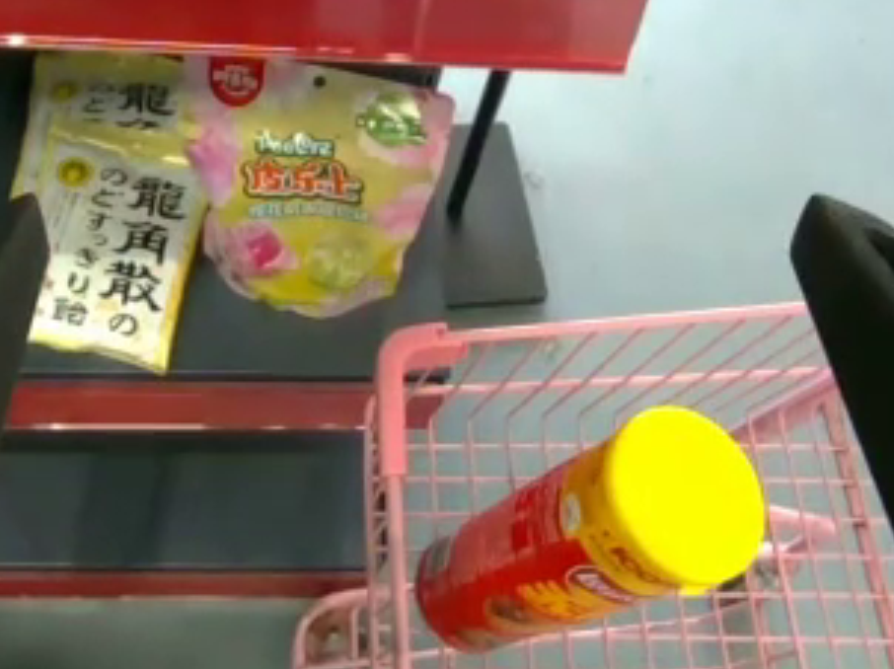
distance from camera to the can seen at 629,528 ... 14 inches
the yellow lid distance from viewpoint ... 15 inches
